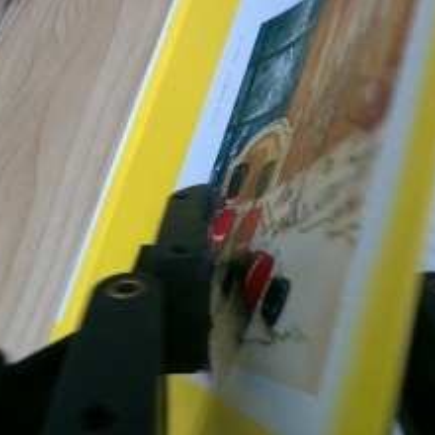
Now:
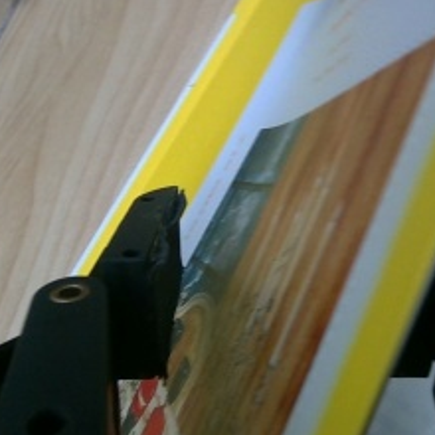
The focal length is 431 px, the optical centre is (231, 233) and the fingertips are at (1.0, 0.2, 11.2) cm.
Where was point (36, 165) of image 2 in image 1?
[37, 150]
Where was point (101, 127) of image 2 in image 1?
[104, 109]
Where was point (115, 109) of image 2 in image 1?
[117, 92]
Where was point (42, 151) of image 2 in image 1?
[43, 136]
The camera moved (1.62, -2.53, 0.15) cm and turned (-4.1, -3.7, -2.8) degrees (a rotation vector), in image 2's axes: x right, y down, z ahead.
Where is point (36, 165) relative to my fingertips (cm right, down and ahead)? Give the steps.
In image 1: (37, 150)
Lens distortion: small
Corrected for the turn = (37, 150) rotated by (4.1, 3.7, 2.8) degrees = (72, 111)
Parallax in y = 111 - 165 = -54 px
Pixels from centre = 111 - 233 = -122 px
Depth = (focal length × move down - pixels from centre × move ahead) / parallax = (431 × (-2.53) - (-122) × 0.15) / (-54) = (-1090.43 - (-18.3)) / (-54) = -1072.13 / (-54) = 19.9 cm
Right of the camera = (x - centre x) × depth / focal length = (36 - 231) × 19.9 / 431 = -9.0 cm
Down from the camera = (y - centre y) × depth / focal length = (165 - 233) × 19.9 / 431 = -3.1 cm
Offset = (right, down, depth) - fingertips = (-9.0, -3.1, 19.9) - (1.0, 0.2, 11.2) = (-10.0, -3.3, 8.7) cm
Would the fingertips close on that exact spot? no
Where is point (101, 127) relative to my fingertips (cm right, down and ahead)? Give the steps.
In image 1: (104, 109)
Lens distortion: small
Corrected for the turn = (104, 109) rotated by (4.1, 3.7, 2.8) degrees = (138, 72)
Parallax in y = 72 - 127 = -55 px
Pixels from centre = 72 - 233 = -161 px
Depth = (focal length × move down - pixels from centre × move ahead) / parallax = (431 × (-2.53) - (-161) × 0.15) / (-55) = (-1090.43 - (-24.15)) / (-55) = -1066.28 / (-55) = 19.4 cm
Right of the camera = (x - centre x) × depth / focal length = (101 - 231) × 19.4 / 431 = -5.9 cm
Down from the camera = (y - centre y) × depth / focal length = (127 - 233) × 19.4 / 431 = -4.8 cm
Offset = (right, down, depth) - fingertips = (-5.9, -4.8, 19.4) - (1.0, 0.2, 11.2) = (-6.9, -5.0, 8.2) cm
Would the fingertips close on that exact spot? no
